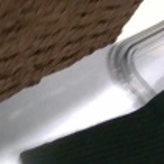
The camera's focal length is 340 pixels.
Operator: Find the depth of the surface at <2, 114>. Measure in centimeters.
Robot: approximately 20.0 cm
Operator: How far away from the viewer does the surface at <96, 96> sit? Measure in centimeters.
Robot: approximately 23.5 cm
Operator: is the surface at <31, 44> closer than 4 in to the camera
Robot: no
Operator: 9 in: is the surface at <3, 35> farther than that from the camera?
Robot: no
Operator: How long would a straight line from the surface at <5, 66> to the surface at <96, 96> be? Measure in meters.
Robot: approximately 0.079 m
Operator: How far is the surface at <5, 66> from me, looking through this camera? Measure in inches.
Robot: approximately 6.9 in
